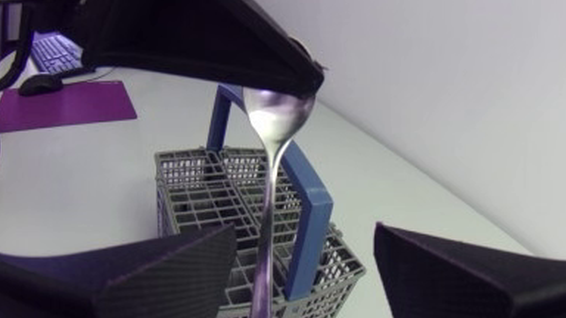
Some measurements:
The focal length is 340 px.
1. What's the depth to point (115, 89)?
30.7 inches
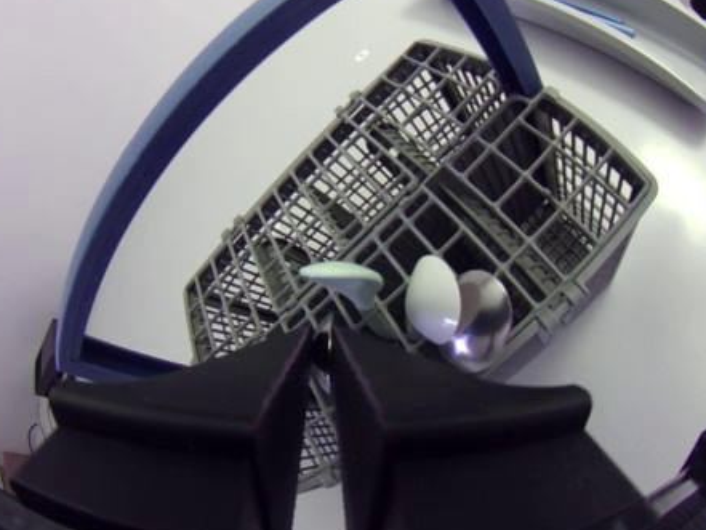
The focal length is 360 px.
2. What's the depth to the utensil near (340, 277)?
4.0 inches
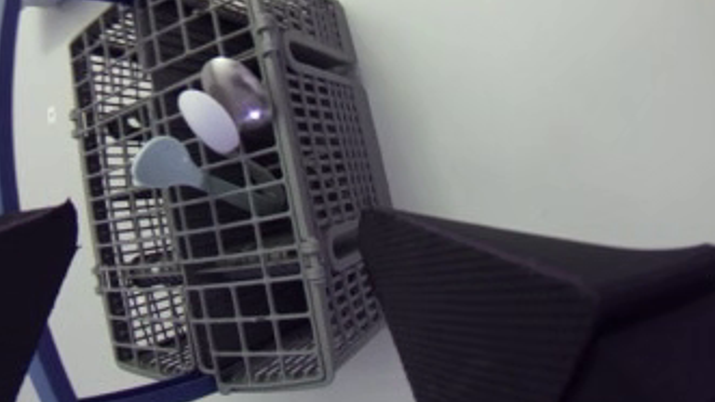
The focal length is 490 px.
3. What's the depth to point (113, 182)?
9.9 inches
